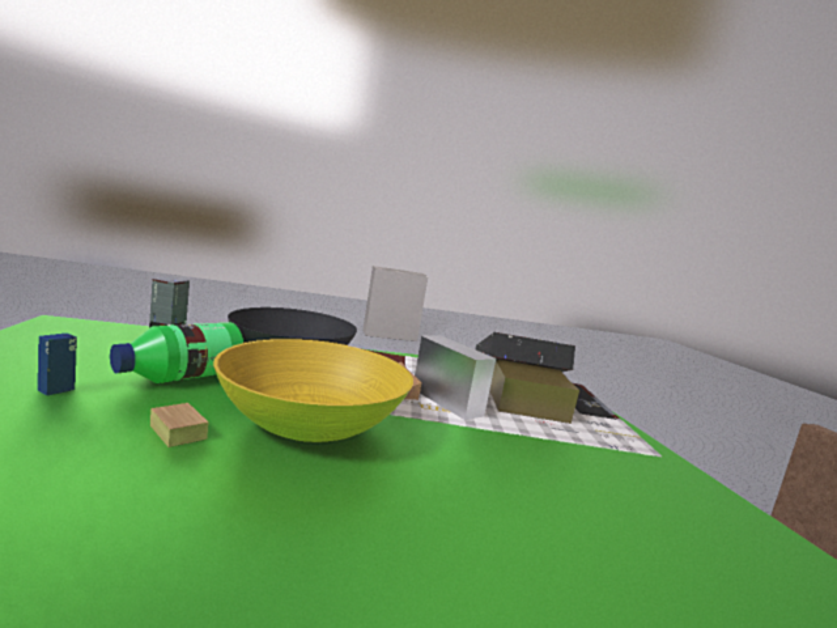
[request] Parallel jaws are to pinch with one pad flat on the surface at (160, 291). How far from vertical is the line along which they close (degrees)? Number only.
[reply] 90
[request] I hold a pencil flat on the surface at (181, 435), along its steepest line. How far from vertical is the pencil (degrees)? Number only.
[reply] 1
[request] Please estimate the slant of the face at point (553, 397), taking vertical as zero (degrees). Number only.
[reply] 0
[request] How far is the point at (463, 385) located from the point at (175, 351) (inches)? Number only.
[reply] 12.4
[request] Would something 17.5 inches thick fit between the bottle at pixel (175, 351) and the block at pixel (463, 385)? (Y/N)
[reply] N.
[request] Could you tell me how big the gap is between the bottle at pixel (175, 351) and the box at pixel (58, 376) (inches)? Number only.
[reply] 1.2
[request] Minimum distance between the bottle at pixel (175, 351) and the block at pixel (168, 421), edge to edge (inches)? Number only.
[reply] 2.9
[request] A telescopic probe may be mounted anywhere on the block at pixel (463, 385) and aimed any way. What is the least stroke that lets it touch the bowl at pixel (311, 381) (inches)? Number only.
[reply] 2.9
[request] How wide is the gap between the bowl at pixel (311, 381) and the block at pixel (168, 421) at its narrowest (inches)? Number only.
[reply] 1.0
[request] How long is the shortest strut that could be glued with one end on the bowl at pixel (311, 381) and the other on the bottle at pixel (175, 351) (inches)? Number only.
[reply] 1.8
